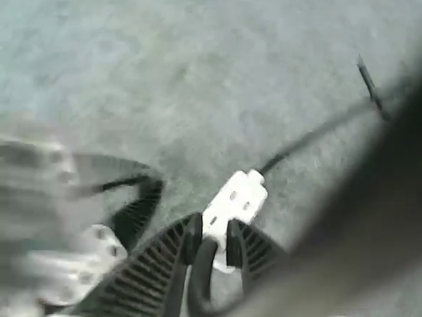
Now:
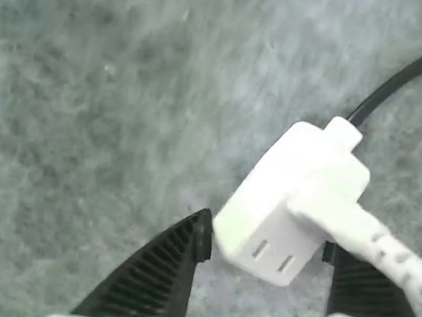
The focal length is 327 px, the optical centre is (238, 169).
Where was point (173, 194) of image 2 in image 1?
[175, 215]
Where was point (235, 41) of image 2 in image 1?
[203, 145]
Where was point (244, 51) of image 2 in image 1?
[207, 149]
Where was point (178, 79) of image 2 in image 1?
[179, 161]
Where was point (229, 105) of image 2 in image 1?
[201, 171]
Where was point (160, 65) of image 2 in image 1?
[172, 155]
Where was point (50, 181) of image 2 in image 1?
[115, 211]
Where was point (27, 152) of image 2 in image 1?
[106, 197]
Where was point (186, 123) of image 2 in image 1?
[182, 180]
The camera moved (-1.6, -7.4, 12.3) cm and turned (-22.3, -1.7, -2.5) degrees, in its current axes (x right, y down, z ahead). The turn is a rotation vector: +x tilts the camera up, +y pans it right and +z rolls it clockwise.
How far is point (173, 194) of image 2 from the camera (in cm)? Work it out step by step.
In image 1: (175, 215)
Lens distortion: small
Without the rotation = (175, 215) rotated by (22.3, 1.7, 2.5) degrees = (185, 83)
Shift in y = 83 - 194 = -111 px
Pixels from centre = 83 - 169 = -86 px
Depth = (focal length * move down - pixels from centre * move ahead) / shift = (327 * (-7.4) - (-86) * 12.3) / (-111) = (-2419.8 - (-1057.8)) / (-111) = -1362 / (-111) = 12.3 cm
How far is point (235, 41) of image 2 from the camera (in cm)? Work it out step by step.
In image 1: (203, 145)
Lens distortion: small
Without the rotation = (203, 145) rotated by (22.3, 1.7, 2.5) degrees = (214, 5)
Shift in y = 5 - 41 = -36 px
Pixels from centre = 5 - 169 = -164 px
Depth = (focal length * move down - pixels from centre * move ahead) / shift = (327 * (-7.4) - (-164) * 12.3) / (-36) = (-2419.8 - (-2017.2)) / (-36) = -402.6 / (-36) = 11.2 cm
